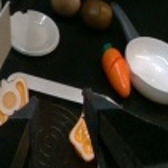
est. distance the white bowl located at [160, 72] to the small plate located at [37, 34]: 242 mm.
the white bowl located at [160, 72] depth estimate: 495 mm.
estimated depth of point [112, 74]: 439 mm.
measured depth of the small plate located at [37, 34]: 475 mm.
range to the carrot located at [116, 69]: 439 mm.
point [34, 32] depth estimate: 476 mm.
measured distance the carrot located at [116, 69] to point [146, 43]: 107 mm.
